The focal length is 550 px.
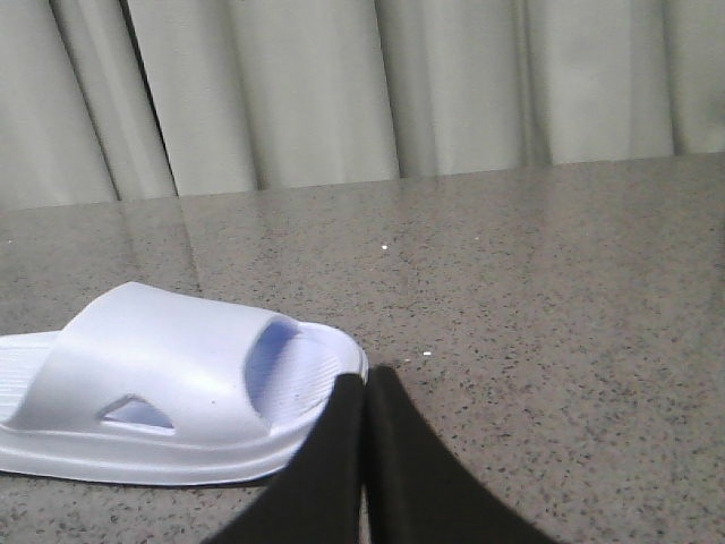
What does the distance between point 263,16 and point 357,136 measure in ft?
0.54

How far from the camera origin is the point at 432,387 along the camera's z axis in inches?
10.58

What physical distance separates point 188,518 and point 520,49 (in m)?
0.55

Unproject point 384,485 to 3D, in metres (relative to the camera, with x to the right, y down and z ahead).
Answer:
(0.002, 0.030, 0.074)

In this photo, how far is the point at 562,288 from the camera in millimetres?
349

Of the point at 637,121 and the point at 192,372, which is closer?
the point at 192,372

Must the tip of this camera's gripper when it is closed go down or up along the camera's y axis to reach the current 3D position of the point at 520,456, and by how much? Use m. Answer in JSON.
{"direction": "down", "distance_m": 0.046}

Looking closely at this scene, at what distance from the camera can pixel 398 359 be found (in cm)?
29.4

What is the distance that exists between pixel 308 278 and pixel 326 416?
0.32m

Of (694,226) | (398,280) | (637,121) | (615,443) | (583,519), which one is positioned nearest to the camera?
(583,519)

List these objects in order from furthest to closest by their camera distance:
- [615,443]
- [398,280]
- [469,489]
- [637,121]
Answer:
[637,121], [398,280], [615,443], [469,489]

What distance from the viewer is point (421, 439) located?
85mm

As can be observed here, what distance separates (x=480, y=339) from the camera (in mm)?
304

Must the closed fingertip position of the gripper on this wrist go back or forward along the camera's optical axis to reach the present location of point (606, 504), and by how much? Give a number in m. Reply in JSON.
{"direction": "forward", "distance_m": 0.079}

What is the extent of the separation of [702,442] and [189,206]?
0.54 m

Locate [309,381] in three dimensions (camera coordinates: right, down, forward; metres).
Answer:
(-0.026, 0.055, 0.254)

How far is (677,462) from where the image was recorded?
210mm

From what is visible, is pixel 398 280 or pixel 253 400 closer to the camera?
pixel 253 400

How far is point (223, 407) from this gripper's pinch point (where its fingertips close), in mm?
115

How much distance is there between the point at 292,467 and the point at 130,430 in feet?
0.55

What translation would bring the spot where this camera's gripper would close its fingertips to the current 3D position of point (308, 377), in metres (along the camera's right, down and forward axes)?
(-0.028, 0.023, 0.140)

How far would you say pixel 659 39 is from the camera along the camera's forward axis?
0.56 metres

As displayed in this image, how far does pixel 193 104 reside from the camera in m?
0.62

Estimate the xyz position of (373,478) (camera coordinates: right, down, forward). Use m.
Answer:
(0.001, 0.036, 0.091)

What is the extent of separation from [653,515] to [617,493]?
0.01 metres

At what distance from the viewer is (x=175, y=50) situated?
596 millimetres

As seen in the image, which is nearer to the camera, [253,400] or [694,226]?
[253,400]
